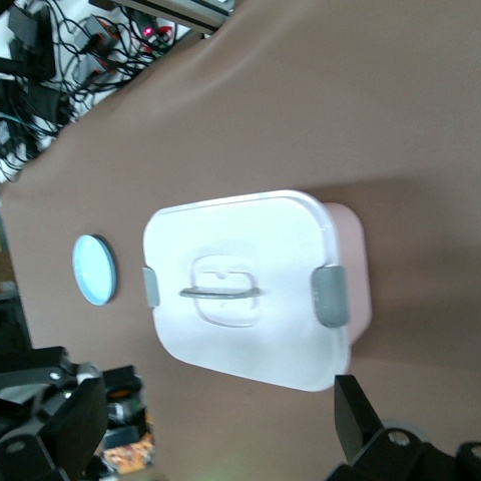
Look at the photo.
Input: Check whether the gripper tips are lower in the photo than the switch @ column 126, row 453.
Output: No.
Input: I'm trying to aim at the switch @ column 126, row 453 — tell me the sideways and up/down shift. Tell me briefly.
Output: You'd go 80 mm to the left and 118 mm down.
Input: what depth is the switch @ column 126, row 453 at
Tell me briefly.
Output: About 296 mm from the camera.
